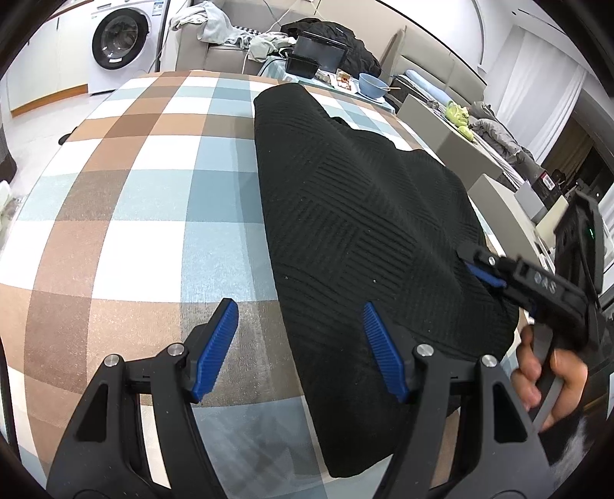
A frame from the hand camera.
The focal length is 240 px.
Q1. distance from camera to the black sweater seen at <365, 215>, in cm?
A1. 17.2 cm

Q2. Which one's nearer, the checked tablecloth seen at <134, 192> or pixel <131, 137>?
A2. the checked tablecloth seen at <134, 192>

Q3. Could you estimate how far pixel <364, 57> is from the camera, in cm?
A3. 139.1 cm

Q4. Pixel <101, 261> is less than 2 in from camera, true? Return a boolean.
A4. false

